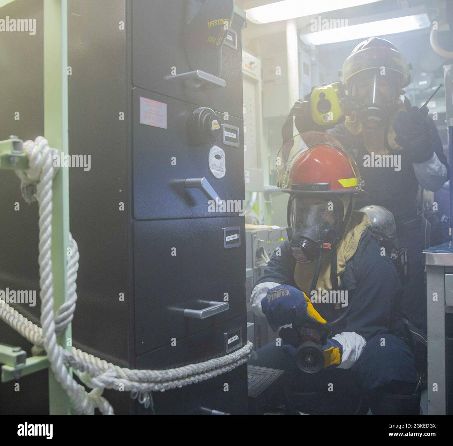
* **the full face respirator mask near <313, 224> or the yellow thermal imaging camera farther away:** The yellow thermal imaging camera
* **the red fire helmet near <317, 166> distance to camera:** 2.38m
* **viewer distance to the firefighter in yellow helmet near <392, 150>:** 2.83m
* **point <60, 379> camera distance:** 1.47m
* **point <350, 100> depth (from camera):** 2.78m
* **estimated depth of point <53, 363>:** 1.47m
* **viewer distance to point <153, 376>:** 1.59m
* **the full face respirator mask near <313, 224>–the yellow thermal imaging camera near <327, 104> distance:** 0.68m
